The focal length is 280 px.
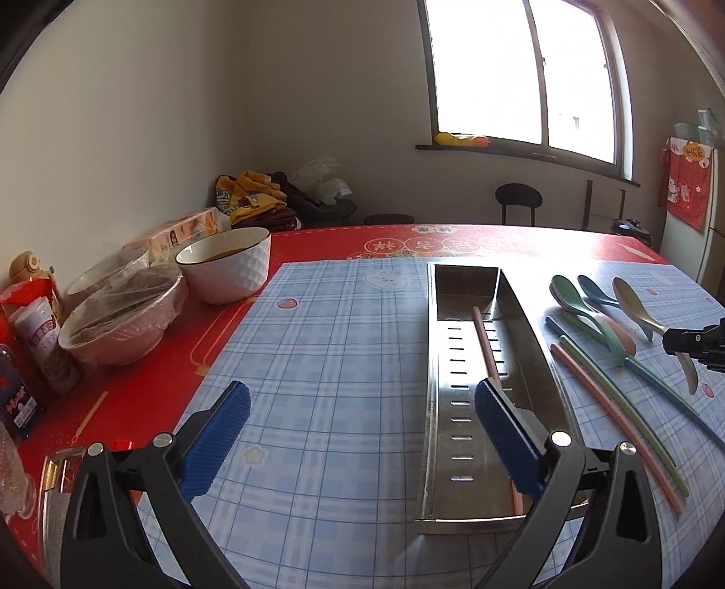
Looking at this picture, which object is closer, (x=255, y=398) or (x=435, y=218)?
(x=255, y=398)

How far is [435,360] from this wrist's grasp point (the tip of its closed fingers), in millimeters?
71

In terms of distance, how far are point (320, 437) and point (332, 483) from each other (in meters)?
0.037

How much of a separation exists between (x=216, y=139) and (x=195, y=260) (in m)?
0.755

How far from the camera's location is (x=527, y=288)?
333 millimetres

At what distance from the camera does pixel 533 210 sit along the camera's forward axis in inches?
44.26

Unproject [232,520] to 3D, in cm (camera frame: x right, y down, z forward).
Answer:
(-7.8, 13.4, 11.7)

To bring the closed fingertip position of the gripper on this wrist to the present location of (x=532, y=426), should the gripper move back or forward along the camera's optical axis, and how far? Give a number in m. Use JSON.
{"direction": "back", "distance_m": 0.061}

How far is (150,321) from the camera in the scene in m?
0.228

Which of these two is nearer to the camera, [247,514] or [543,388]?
[247,514]

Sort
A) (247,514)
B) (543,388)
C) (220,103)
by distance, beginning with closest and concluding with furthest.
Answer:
(247,514)
(543,388)
(220,103)

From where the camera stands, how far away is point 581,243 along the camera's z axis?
0.491m

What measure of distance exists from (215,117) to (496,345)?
1.141 m

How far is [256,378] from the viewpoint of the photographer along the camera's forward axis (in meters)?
0.230

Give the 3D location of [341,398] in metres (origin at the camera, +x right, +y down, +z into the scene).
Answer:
(-0.015, 0.075, 0.209)

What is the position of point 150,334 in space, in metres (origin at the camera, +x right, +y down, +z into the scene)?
(-0.230, 0.036, 0.242)

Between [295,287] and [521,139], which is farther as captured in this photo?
[521,139]

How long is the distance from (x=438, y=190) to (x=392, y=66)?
0.656 meters

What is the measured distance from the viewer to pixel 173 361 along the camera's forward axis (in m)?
0.252

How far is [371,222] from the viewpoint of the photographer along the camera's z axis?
3.907 feet

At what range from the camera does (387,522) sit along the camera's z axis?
0.394ft

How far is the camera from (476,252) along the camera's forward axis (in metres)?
0.454

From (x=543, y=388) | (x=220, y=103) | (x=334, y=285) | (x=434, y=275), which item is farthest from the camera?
(x=220, y=103)

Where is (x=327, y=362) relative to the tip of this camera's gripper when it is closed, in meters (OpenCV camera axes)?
(-0.029, 0.020, 0.115)

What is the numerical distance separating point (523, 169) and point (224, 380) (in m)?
1.491

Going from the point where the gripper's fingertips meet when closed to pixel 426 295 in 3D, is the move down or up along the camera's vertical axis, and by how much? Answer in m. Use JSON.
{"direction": "up", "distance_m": 0.042}

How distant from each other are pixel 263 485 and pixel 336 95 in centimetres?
138.4
